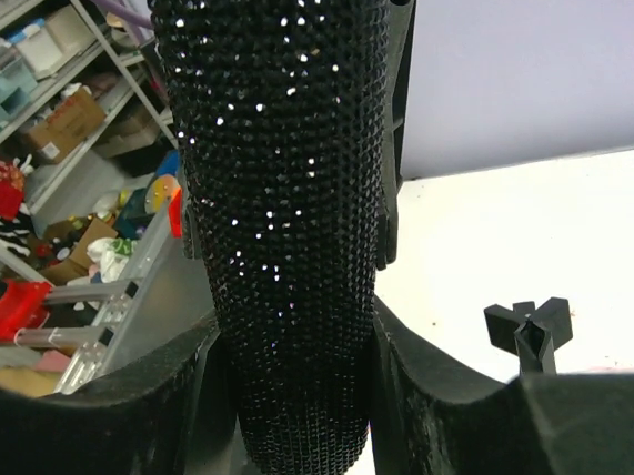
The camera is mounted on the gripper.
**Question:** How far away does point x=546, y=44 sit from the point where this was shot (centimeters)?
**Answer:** 66.4cm

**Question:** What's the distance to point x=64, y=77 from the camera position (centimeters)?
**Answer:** 223.4cm

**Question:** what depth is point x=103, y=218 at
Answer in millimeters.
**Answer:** 2436mm

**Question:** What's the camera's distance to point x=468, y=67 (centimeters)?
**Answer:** 71.4cm

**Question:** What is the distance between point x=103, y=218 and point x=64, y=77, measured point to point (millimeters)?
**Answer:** 749mm

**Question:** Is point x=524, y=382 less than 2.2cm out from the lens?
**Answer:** no

